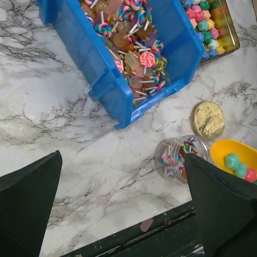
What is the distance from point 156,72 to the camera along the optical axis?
36.4 cm

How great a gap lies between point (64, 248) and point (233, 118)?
0.424m

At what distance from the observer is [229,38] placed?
0.438 m

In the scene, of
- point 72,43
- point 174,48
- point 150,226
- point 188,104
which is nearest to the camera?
point 72,43

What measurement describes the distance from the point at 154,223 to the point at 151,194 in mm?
56

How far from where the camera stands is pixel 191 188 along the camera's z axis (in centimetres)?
13.1

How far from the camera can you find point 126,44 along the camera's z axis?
33.1 cm

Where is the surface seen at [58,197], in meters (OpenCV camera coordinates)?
(-0.103, 0.101, 0.307)

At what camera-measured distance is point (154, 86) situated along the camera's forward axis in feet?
1.174

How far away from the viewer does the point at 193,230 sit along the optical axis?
1.307 feet

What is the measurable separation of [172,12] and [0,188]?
0.311 metres

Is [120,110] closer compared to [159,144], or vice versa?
[120,110]

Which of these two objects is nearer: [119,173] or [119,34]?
[119,34]

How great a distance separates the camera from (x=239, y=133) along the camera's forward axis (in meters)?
0.477

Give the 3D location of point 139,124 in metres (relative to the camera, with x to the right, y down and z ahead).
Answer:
(0.019, -0.006, 0.373)

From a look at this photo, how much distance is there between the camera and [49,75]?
1.050 ft

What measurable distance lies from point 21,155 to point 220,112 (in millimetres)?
384
